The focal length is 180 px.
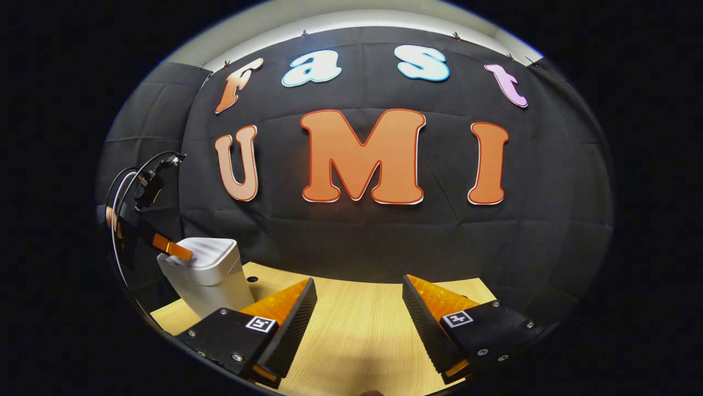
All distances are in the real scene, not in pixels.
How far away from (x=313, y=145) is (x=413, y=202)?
36.0 cm

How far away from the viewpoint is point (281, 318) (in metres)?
0.08

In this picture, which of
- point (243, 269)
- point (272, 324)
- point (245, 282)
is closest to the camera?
point (272, 324)

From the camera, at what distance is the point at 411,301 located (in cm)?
10.8

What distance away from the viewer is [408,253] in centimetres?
56.1

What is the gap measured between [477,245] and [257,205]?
84.5 cm

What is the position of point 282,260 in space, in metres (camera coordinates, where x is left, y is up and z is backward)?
(0.301, -0.281, -0.676)

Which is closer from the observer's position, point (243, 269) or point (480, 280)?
point (480, 280)

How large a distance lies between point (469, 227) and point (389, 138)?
16.51 inches

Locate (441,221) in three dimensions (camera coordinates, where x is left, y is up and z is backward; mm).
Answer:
(-286, -68, -502)

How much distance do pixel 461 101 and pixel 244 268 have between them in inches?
46.29

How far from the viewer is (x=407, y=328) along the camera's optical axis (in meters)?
0.38

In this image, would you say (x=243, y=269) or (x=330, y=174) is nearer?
(x=330, y=174)

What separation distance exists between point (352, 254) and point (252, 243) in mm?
458

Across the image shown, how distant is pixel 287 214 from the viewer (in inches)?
23.28

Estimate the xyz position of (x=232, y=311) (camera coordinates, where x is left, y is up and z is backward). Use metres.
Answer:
(0.071, -0.073, -0.066)

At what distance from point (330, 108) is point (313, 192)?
0.31 m

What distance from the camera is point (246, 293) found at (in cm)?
38.0

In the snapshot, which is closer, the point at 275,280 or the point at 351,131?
the point at 351,131

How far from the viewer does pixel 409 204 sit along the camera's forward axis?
50.3 centimetres

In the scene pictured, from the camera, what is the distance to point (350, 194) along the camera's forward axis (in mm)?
524

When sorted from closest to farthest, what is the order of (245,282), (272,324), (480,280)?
(272,324) < (245,282) < (480,280)

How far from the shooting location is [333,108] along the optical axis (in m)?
0.47
